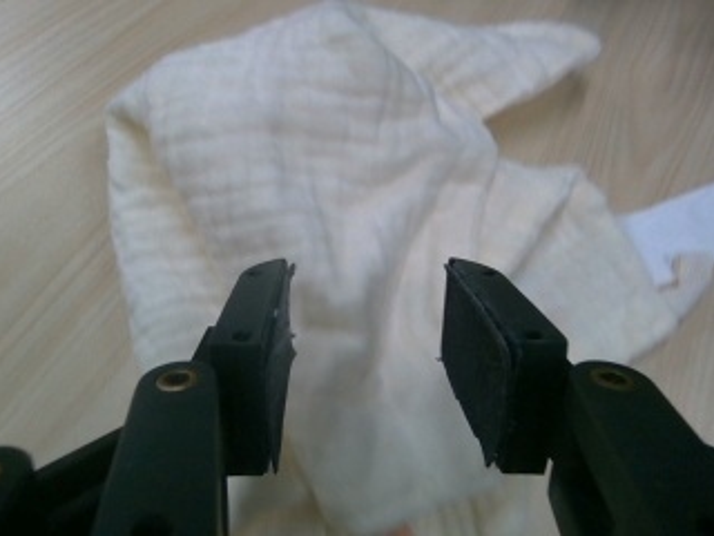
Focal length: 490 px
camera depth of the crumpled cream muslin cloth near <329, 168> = 6.6 inches.
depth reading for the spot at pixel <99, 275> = 5.9 inches.
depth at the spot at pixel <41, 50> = 7.6 inches.
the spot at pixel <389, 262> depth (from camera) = 6.3 inches.
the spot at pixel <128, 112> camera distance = 6.5 inches.
